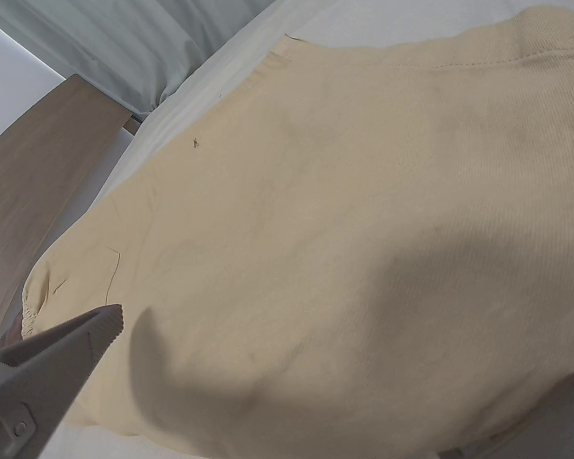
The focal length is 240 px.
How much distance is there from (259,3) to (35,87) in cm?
112.6

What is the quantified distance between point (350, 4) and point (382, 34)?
4.68 inches

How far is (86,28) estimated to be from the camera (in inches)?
24.30

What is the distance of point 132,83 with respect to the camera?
0.891m

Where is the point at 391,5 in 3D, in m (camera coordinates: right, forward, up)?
(0.093, 0.139, 0.166)

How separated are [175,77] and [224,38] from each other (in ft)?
0.975

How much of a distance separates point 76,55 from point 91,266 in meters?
1.279

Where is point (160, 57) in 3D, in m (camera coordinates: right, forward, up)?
(-0.539, 0.819, 0.756)

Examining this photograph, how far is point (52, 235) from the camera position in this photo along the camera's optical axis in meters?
0.629

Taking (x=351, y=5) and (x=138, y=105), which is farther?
(x=138, y=105)

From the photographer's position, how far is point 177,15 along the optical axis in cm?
68.2

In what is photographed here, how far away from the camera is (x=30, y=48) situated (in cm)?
56.1

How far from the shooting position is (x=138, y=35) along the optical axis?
2.346 ft

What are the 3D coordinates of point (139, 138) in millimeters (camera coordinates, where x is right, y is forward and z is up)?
(-540, 755, 327)

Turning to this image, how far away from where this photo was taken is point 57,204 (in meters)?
0.654

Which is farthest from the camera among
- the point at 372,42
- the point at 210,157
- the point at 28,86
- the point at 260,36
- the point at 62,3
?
the point at 28,86

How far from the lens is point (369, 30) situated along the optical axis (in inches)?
5.53

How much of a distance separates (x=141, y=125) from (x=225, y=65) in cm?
89.7

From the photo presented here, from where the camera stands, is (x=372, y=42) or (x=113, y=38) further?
(x=113, y=38)

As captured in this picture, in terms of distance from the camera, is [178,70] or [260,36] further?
[178,70]

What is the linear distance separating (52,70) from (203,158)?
1429mm

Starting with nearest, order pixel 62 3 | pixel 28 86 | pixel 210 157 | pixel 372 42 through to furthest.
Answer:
pixel 372 42 < pixel 210 157 < pixel 62 3 < pixel 28 86

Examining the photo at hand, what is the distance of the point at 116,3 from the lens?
0.571m
